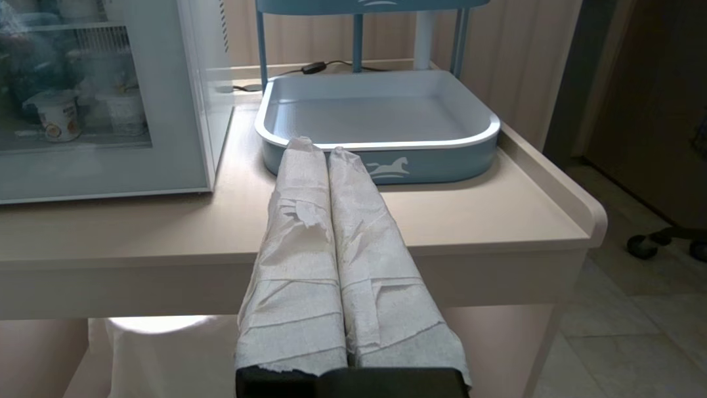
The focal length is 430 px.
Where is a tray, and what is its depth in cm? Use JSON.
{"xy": [405, 118], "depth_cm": 74.7}
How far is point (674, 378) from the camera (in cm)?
129.5
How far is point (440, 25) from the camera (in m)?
0.965
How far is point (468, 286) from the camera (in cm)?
49.3
